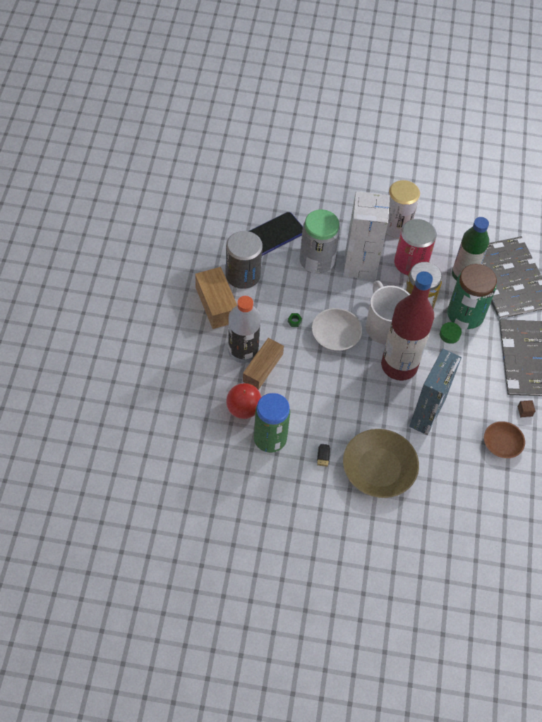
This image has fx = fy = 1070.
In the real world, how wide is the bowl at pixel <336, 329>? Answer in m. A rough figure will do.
0.1 meters
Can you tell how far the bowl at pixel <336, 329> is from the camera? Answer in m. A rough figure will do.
2.2 meters
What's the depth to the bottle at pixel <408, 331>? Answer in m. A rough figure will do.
2.0 meters
